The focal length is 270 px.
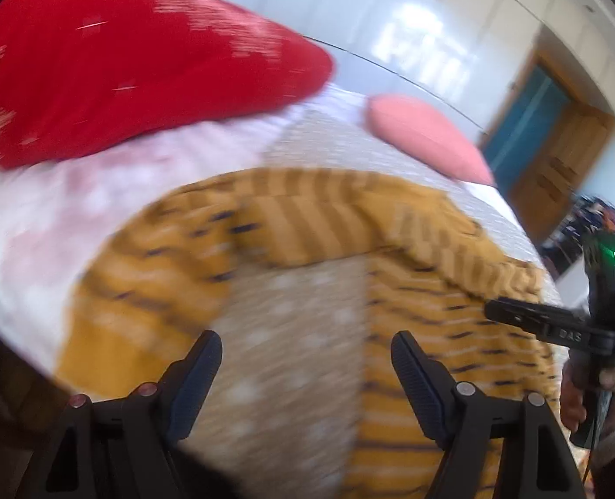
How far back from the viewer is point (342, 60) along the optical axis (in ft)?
5.684

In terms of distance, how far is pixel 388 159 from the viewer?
554 mm

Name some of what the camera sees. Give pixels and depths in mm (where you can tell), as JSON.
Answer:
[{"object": "wooden door", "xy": [566, 161]}, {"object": "pale pink cloth", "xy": [70, 206]}, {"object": "pink cushion", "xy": [427, 131], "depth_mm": 600}, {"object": "red cushion", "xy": [127, 61]}, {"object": "beige dotted cloth", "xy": [283, 353], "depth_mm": 176}, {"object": "mustard striped garment", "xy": [401, 318], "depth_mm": 230}]

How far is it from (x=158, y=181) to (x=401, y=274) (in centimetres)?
29.2

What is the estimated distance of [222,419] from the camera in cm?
13.9

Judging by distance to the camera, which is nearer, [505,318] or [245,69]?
[505,318]

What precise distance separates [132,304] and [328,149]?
421 mm

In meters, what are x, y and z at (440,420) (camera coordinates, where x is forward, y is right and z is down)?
(0.059, 0.039, 0.049)

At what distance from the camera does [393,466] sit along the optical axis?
0.139 meters

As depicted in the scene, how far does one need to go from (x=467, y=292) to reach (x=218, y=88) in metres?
0.440

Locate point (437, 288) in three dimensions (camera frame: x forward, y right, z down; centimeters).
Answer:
(27.4, 14.6, 4.2)

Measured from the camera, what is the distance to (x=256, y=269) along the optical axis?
22.0 centimetres

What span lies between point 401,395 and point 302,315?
10.2cm

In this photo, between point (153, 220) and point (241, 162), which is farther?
point (241, 162)

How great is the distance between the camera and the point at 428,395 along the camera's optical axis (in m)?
0.070

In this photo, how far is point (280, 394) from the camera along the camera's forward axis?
0.520 feet

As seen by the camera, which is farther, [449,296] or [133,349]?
[449,296]

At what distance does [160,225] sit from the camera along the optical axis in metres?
0.193
